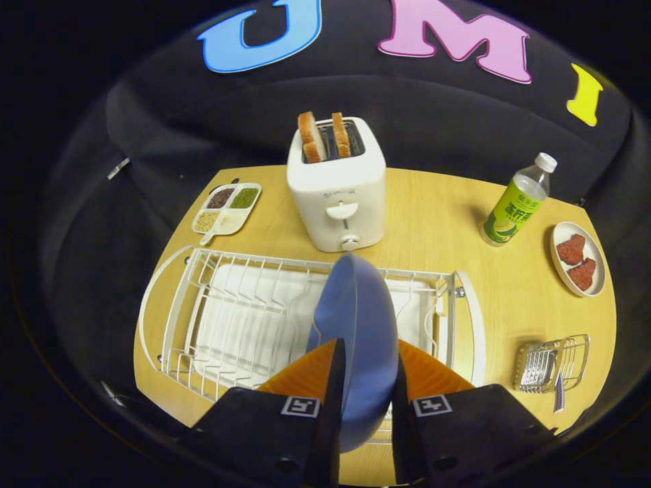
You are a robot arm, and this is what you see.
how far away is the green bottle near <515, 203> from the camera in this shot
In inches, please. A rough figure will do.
The green bottle near <515, 203> sits about 9 in away.
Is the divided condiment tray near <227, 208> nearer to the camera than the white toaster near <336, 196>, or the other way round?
It looks like the white toaster is nearer.
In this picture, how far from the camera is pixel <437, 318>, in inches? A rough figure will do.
Maybe 10 in.
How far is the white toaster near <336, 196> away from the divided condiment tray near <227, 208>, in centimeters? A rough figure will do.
Roughly 31 cm in a straight line.
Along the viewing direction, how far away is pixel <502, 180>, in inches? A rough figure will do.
18 in.
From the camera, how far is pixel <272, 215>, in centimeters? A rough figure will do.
Approximately 43 cm.
